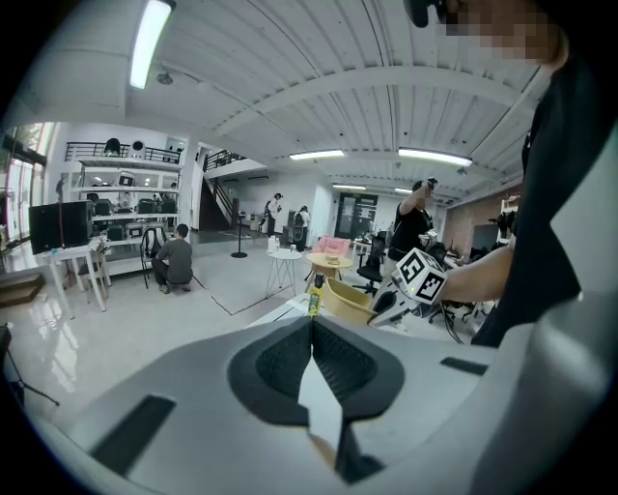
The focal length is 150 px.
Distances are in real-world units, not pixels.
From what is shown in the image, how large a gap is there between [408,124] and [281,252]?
8.991ft

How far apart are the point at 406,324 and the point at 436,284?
2.141 metres

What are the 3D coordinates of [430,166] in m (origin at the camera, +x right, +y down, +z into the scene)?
(2.933, -1.935, 2.674)

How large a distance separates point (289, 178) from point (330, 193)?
1618 mm

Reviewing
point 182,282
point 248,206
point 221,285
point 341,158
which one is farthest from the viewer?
point 248,206

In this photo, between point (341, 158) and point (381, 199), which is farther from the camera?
point (381, 199)

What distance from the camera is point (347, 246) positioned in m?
2.844

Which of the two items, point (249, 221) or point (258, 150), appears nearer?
point (258, 150)

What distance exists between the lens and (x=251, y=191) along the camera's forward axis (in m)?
5.441

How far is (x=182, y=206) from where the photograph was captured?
2258mm

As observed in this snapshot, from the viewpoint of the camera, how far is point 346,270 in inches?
138.00

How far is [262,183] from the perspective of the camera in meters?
5.229

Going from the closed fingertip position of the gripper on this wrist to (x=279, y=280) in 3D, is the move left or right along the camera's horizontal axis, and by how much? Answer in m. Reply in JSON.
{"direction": "left", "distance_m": 0.542}

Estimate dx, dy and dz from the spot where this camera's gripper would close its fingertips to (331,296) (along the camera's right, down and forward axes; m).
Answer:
(0.042, 0.057, 0.201)

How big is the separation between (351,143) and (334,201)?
2.630m

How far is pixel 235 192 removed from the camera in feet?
18.855

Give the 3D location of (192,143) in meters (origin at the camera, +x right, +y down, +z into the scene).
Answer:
(-2.289, -2.027, 2.053)

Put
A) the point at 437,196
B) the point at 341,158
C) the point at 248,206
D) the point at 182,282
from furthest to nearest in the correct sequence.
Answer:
the point at 248,206, the point at 437,196, the point at 341,158, the point at 182,282

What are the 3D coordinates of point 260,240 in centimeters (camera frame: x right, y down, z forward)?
(-149.8, -19.2, 434.2)

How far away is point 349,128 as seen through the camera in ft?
6.932

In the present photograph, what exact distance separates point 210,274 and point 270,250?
144.3 centimetres

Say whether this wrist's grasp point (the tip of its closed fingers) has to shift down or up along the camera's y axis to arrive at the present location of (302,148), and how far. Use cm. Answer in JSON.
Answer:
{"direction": "up", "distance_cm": 236.2}

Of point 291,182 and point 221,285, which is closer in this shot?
point 221,285

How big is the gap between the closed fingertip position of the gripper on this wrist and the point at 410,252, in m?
0.256

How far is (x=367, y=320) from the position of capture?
12.00 inches

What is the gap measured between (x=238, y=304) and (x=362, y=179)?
5.012 metres

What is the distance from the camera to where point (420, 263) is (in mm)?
228
